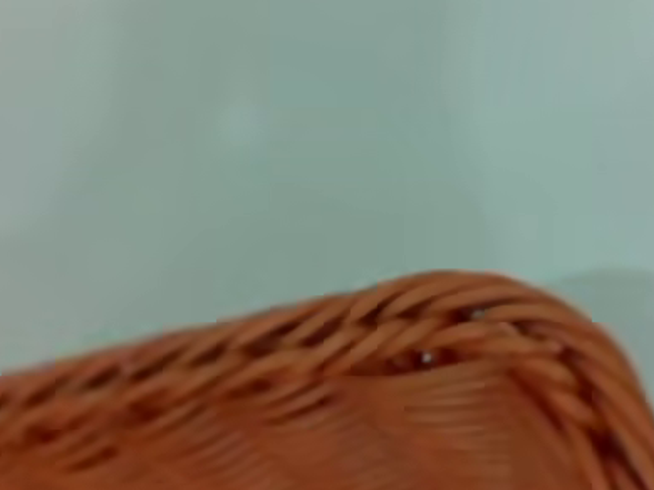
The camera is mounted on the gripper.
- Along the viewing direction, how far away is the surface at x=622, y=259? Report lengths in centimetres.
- Approx. 28.9cm
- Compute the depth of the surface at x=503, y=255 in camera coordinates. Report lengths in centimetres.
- Approx. 29.4cm
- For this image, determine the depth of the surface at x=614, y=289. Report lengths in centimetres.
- Approx. 28.8cm
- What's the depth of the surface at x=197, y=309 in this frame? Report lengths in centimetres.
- Approx. 31.1cm
